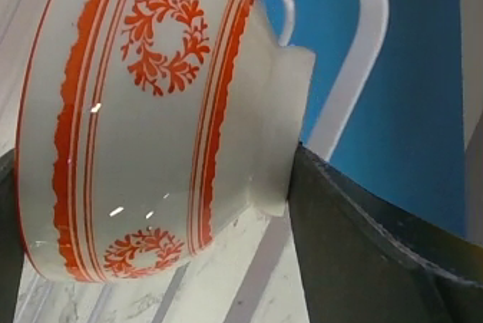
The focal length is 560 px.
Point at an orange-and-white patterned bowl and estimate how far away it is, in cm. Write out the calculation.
Location: (164, 105)
Edges: (25, 82), (296, 137)
Size in the image = sqrt((296 - 25)**2 + (137 - 82)**2) = 277 px
Physical size ~ 6.5 cm
Distance from the camera = focal length * physical size / size in the image = 560 * 6.5 / 277 = 13.1 cm
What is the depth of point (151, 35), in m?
0.125
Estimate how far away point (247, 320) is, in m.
0.192
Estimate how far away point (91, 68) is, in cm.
12.1
